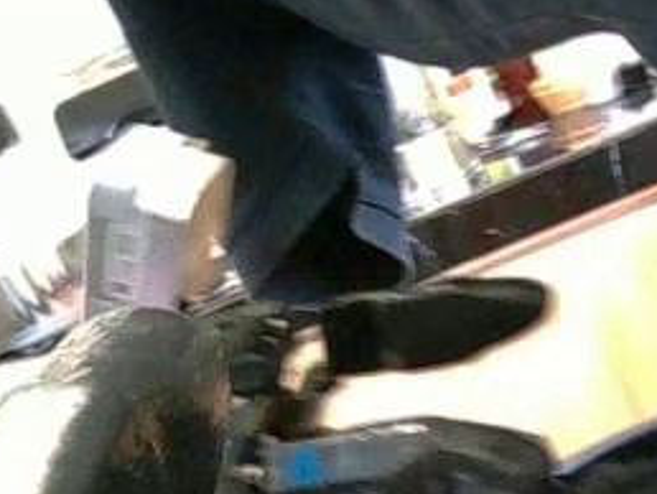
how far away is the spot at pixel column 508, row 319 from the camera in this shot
That's 333 mm.
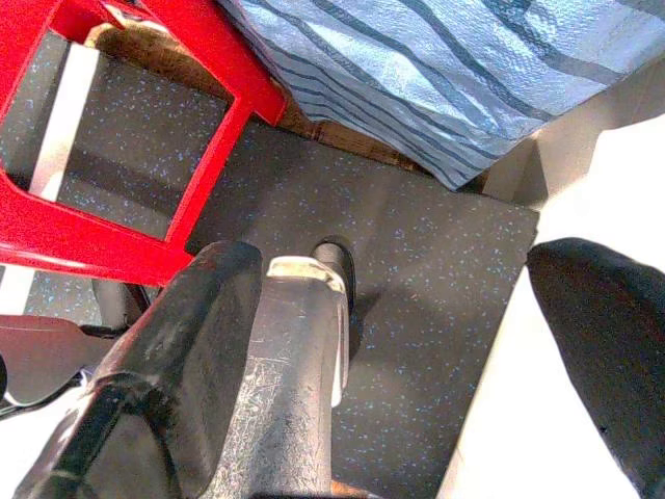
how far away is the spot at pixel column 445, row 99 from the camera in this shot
That's 328 mm.
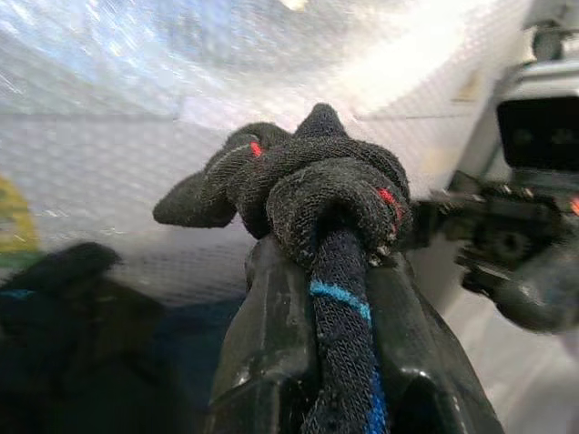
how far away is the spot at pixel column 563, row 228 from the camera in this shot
That's 131 mm.
